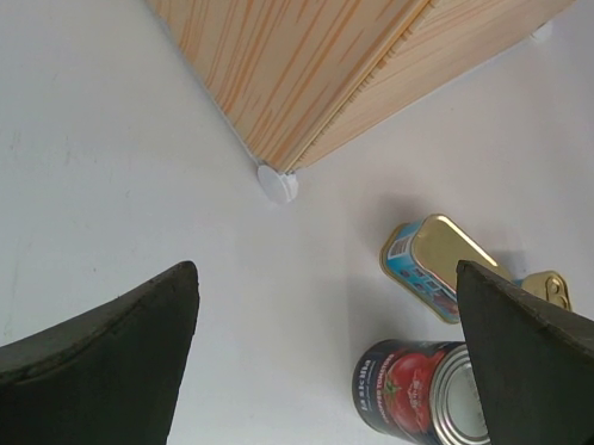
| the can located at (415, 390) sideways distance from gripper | Right 5.4 cm. |
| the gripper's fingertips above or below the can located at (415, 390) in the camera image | Above. |
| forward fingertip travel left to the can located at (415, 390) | 2.1 cm. |
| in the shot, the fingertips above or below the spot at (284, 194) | Below. |
